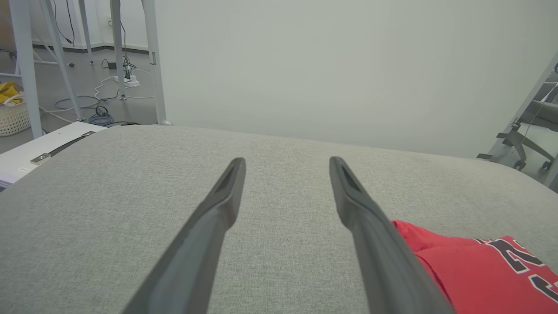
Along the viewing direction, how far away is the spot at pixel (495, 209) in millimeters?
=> 343 millimetres
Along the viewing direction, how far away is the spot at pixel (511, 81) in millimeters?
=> 627 millimetres
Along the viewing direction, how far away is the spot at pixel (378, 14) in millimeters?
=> 540 millimetres
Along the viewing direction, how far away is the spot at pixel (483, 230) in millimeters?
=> 296 millimetres
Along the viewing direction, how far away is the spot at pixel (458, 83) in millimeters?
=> 633 millimetres
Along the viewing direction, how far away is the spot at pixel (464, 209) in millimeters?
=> 330 millimetres
